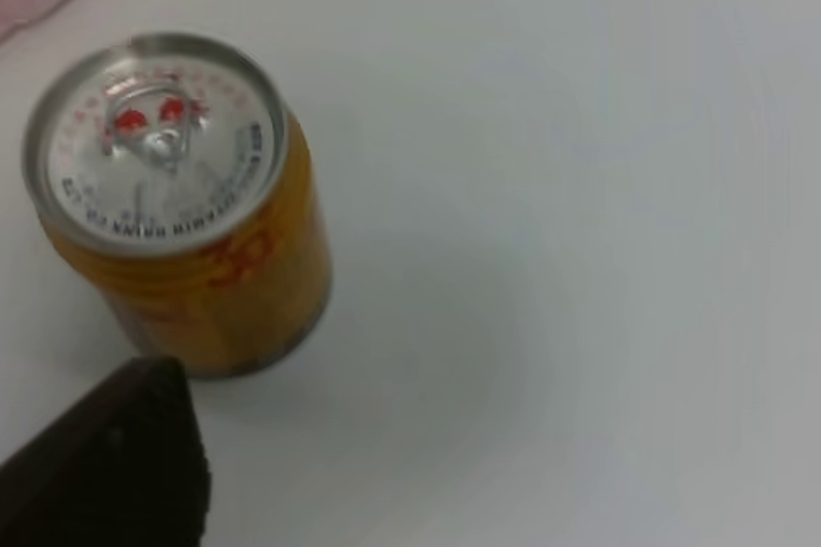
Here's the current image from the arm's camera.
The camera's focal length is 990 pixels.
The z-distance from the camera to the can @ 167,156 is 223 mm.
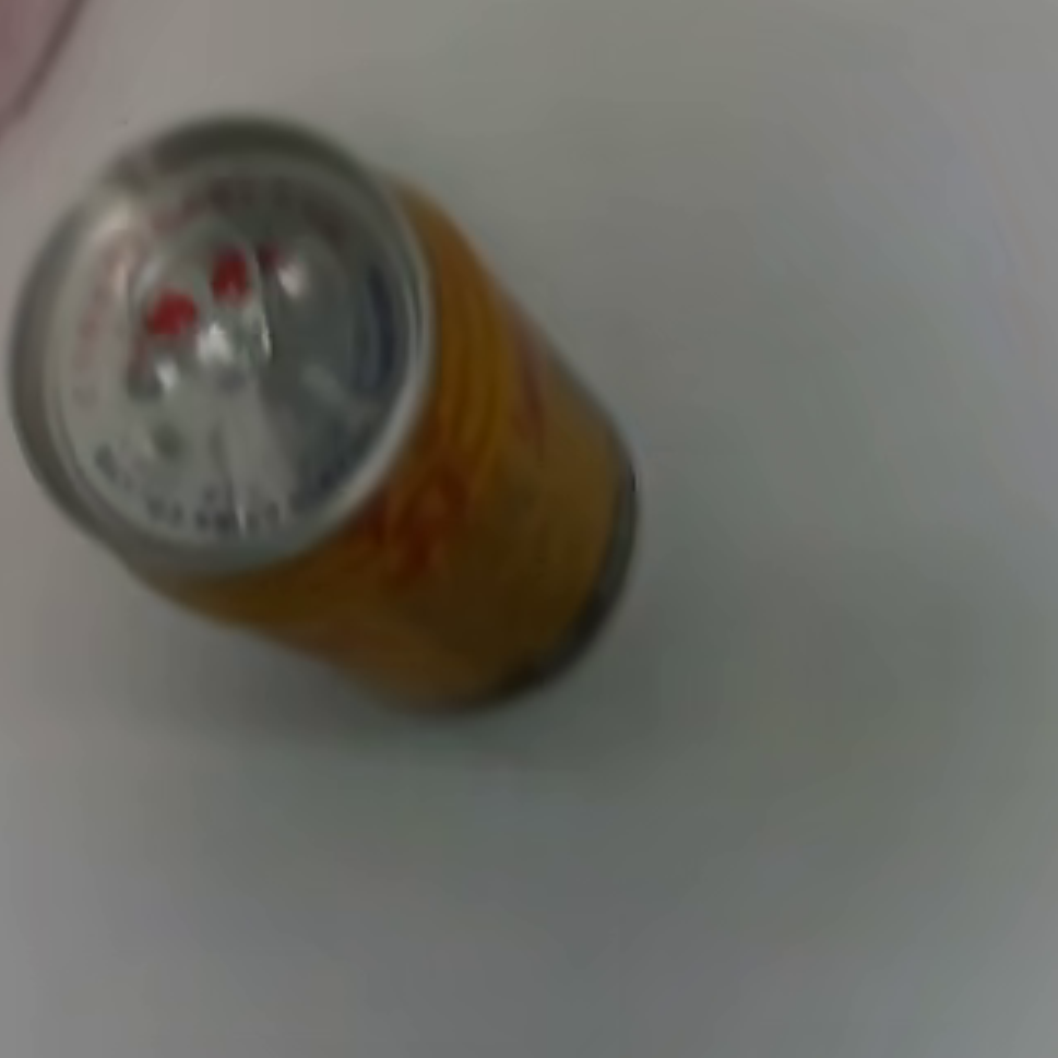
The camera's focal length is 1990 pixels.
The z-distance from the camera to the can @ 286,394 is 245 mm.
